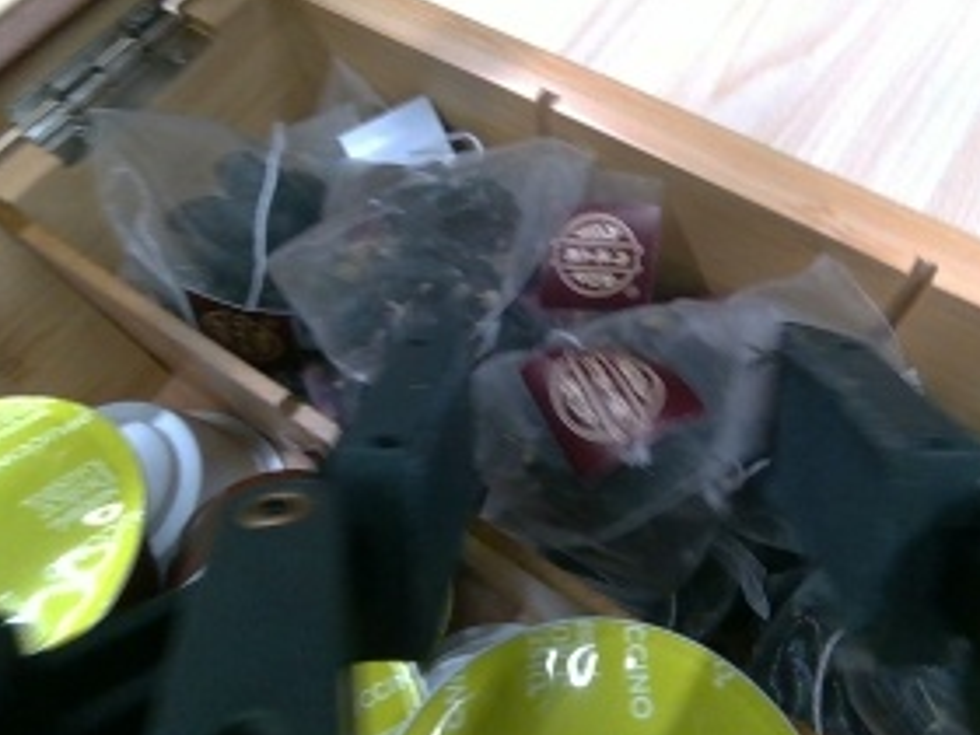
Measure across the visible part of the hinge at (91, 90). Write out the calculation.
Real size ≈ 3.7 cm
Edge pixels: (33, 142), (178, 15)
Size in pixels = √((178 − 33)² + (142 − 15)²) = 193 px
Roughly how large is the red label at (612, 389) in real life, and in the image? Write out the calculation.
Real size ≈ 1.8 cm
Edge pixels: (549, 427), (655, 364)
Size in pixels = √((655 − 549)² + (427 − 364)²) = 123 px
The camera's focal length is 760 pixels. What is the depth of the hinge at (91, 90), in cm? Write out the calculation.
Depth = focal length × real size ÷ size in pixels = 760 × 3.7 ÷ 193 = 14.6 cm
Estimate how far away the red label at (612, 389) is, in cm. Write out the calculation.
Depth = focal length × real size ÷ size in pixels = 760 × 1.8 ÷ 123 = 11.1 cm
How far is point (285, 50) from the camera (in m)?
0.166
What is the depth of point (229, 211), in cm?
13.5
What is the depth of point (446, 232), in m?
0.136
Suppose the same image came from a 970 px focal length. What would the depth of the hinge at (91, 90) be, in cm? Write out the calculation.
Depth = focal length × real size ÷ size in pixels = 970 × 3.7 ÷ 193 = 18.6 cm
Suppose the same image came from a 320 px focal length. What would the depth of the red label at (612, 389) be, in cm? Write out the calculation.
Depth = focal length × real size ÷ size in pixels = 320 × 1.8 ÷ 123 = 4.7 cm
